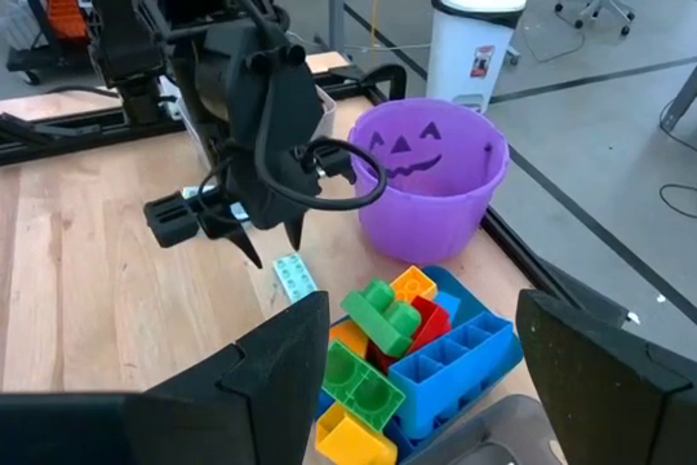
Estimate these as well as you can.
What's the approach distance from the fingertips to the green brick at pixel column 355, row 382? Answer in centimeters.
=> 14.2
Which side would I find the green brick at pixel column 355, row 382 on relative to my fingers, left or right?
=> left
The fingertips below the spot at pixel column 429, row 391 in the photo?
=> no
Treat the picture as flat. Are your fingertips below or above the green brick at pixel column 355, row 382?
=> above
